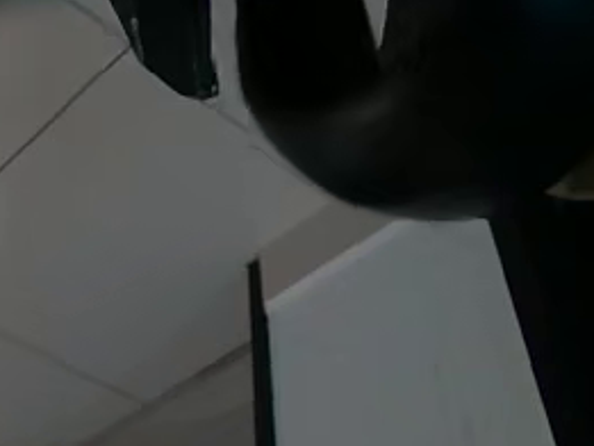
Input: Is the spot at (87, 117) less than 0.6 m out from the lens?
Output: nope
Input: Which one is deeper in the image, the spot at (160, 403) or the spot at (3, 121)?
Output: the spot at (160, 403)
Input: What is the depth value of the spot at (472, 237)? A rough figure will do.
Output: 0.86 m
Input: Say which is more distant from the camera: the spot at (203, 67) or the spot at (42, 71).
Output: the spot at (42, 71)
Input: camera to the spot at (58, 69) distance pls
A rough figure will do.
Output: 0.85 m
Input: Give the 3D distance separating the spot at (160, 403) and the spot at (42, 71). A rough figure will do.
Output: 0.57 m
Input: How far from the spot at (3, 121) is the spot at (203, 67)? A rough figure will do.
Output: 0.85 m
